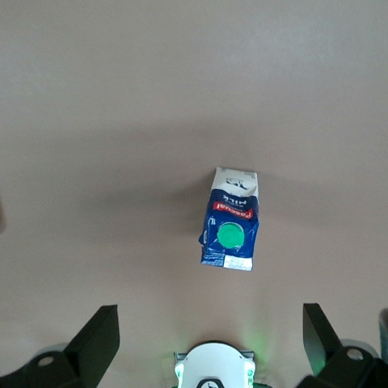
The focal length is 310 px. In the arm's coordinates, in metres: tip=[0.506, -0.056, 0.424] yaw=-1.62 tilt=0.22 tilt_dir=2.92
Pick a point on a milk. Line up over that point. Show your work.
Milk: pixel (231, 218)
Where the gripper would land: (231, 151)
Gap right in the image ~ 0.004 m
Gap up in the image ~ -0.052 m
Image right, in the arm's axes = (cos(yaw), sin(yaw)) = (cos(-1.62), sin(-1.62)) = (-0.049, -0.999)
Image up, in the arm's axes = (-sin(yaw), cos(yaw)) = (0.999, -0.049)
Move = gap right * image right + gap up * image up = 0.004 * (-0.049, -0.999) + (-0.052) * (0.999, -0.049) = (-0.052, -0.001) m
Target = tip + move = (0.506, -0.056) + (-0.052, -0.001) = (0.454, -0.057) m
Length of the move = sqrt((-0.052)**2 + (-0.001)**2) = 0.052 m
Lined up already (within 0.02 m)? 0.052 >= 0.02, so no
